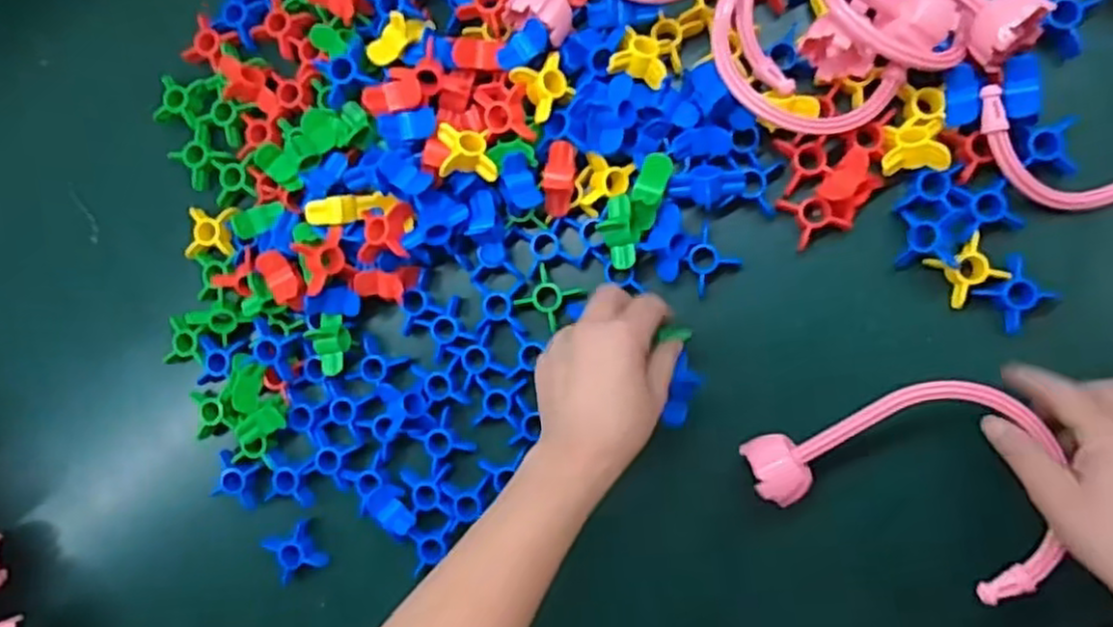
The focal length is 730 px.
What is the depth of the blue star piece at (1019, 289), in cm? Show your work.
Edges: (977, 286), (1018, 332)
Real size: about 4.2 cm
Apparent size = sqrt((1018 - 977)^2 + (332 - 286)^2) = 62 px
Depth = focal length * real size / apparent size = 730 * 4.2 / 62 = 49.5 cm
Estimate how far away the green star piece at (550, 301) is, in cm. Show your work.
Edges: (540, 263), (583, 296)
Real size: about 4.1 cm
Apparent size = sqrt((583 - 540)^2 + (296 - 263)^2) = 54 px
Depth = focal length * real size / apparent size = 730 * 4.1 / 54 = 55.4 cm
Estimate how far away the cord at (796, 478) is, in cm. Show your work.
Edges: (750, 439), (1046, 579)
Real size: about 21.5 cm
Apparent size = sqrt((1046 - 750)^2 + (579 - 439)^2) = 327 px
Depth = focal length * real size / apparent size = 730 * 21.5 / 327 = 48.0 cm
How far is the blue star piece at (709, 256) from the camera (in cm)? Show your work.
Edges: (703, 226), (741, 266)
Real size: about 4.2 cm
Apparent size = sqrt((741 - 703)^2 + (266 - 226)^2) = 55 px
Depth = focal length * real size / apparent size = 730 * 4.2 / 55 = 55.7 cm
